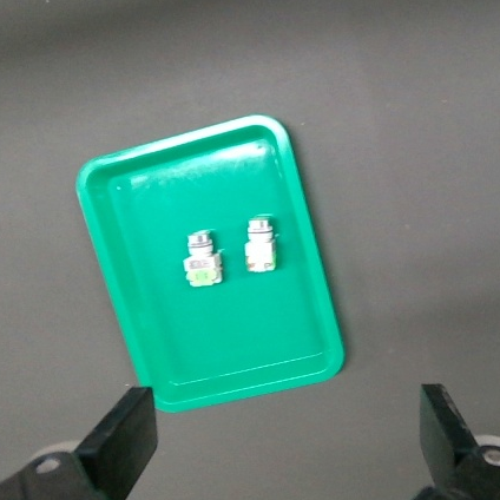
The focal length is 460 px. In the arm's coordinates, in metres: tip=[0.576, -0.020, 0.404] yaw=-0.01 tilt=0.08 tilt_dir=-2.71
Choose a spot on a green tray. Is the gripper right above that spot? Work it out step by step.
Green tray: at (248, 335)
Spot straight below the gripper: (335, 252)
Offset right in the image: about -0.115 m
Offset up in the image: about -0.107 m
Image right, in the arm's axes = (cos(yaw), sin(yaw)) = (cos(-0.01), sin(-0.01)) = (1.000, -0.010)
Image up, in the arm's axes = (-sin(yaw), cos(yaw)) = (0.010, 1.000)
Move = offset right * image right + offset up * image up = -0.115 * (1.000, -0.010) + (-0.107) * (0.010, 1.000) = (-0.116, -0.106) m
New position = tip + move = (0.576, -0.020) + (-0.116, -0.106) = (0.460, -0.126) m
Distance to move = sqrt((-0.116)^2 + (-0.106)^2) = 0.157 m
Lined up (within 0.02 m)? 0.157 >= 0.02, so no
